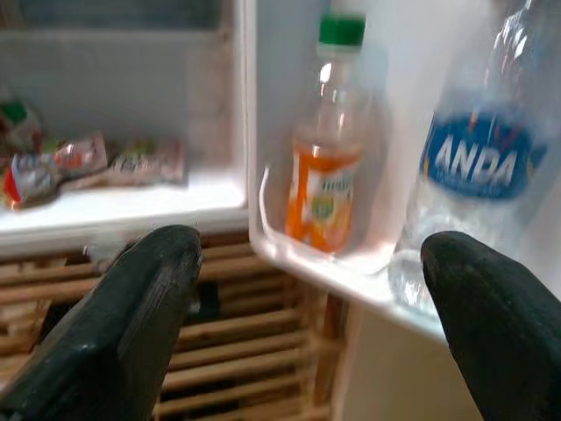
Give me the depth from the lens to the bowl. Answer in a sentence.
There isn't a bowl in this view.
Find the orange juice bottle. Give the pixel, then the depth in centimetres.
(329, 145), 25.1 cm
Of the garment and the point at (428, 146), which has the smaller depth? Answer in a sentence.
The camera can't see the garment from here.
